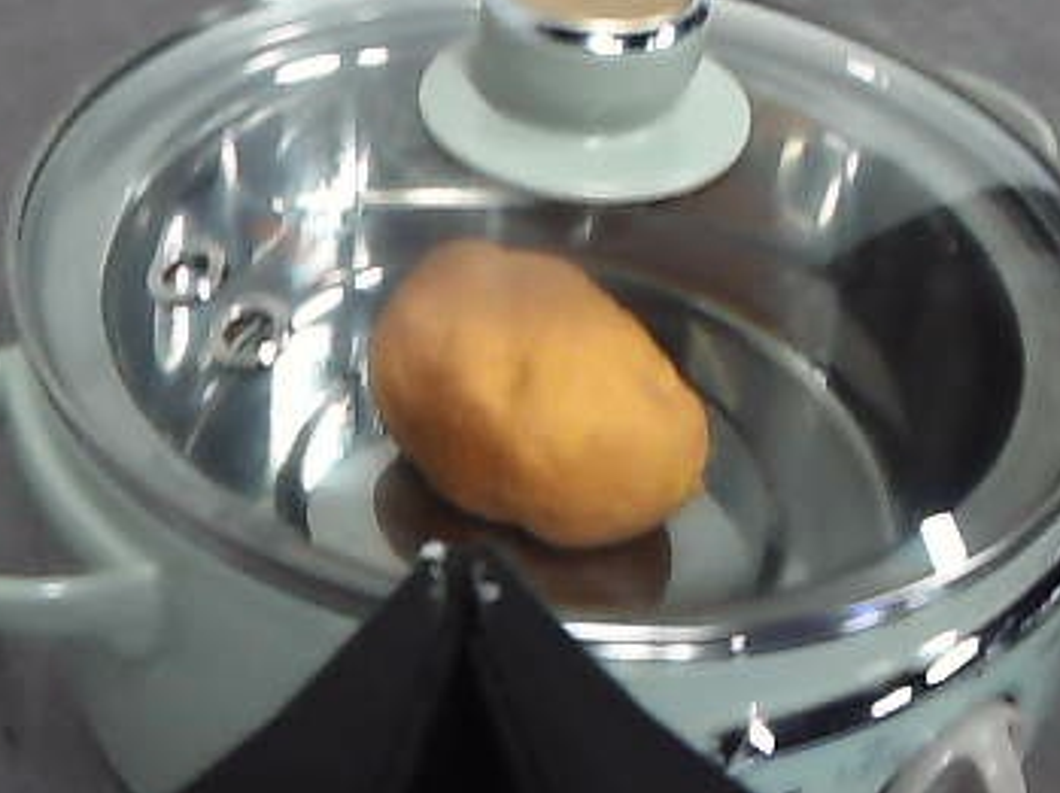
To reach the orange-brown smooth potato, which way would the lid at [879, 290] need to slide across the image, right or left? left
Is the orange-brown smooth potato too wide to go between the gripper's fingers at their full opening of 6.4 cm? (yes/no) yes
